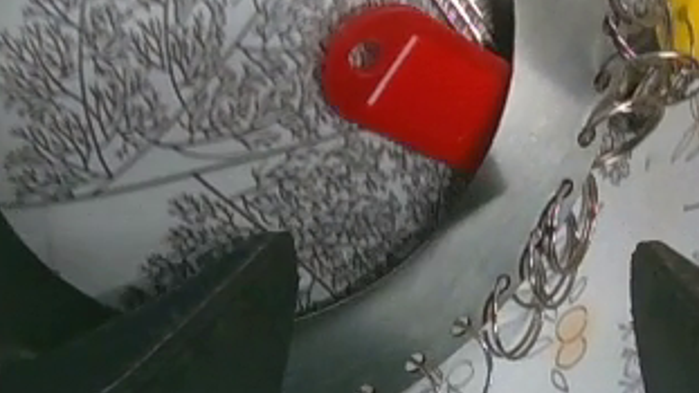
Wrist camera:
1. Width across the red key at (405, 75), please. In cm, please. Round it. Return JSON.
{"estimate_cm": 2}
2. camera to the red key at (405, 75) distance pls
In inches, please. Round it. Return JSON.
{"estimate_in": 6}
